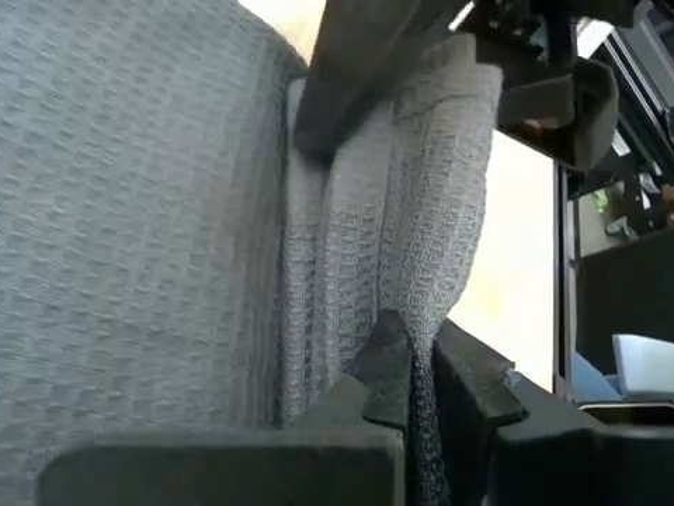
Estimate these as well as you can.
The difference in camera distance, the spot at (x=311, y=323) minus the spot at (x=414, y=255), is 0.025 meters.
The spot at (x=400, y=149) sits 0.122 meters from the camera.
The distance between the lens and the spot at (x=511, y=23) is 0.150 meters.
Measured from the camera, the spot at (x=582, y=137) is 0.170 meters away.
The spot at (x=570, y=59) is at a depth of 0.145 meters.
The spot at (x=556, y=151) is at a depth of 0.174 meters.
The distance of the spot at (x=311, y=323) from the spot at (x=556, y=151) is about 0.121 meters.
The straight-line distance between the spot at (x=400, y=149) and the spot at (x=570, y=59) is 0.073 meters.
